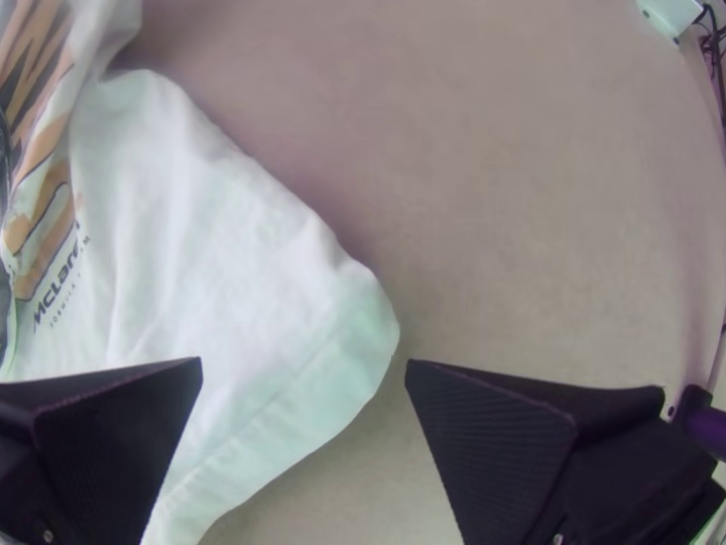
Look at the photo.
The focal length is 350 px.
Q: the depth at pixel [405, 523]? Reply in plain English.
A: Maybe 14.1 cm.
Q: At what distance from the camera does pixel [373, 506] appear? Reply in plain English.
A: Approximately 14.2 cm.
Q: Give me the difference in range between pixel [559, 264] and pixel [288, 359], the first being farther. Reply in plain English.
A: That's about 3.3 cm.
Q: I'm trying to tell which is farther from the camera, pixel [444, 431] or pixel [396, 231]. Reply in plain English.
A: My answer is pixel [396, 231].
